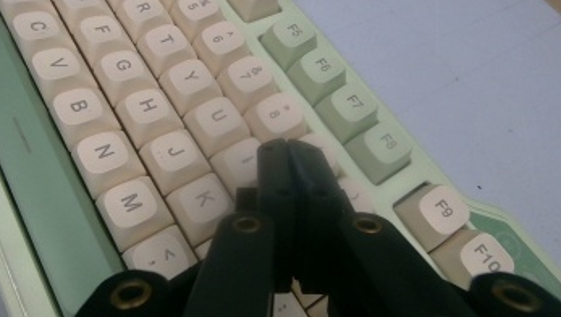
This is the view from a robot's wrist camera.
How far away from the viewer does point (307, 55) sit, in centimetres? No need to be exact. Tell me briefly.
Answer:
Looking through the camera, point (307, 55) is about 14cm away.
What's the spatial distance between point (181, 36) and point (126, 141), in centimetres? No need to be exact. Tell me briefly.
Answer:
From point (181, 36) to point (126, 141) it is 5cm.
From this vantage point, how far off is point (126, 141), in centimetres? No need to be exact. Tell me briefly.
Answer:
Measured from the camera, point (126, 141) is 11cm away.
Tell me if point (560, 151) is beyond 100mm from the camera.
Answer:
yes
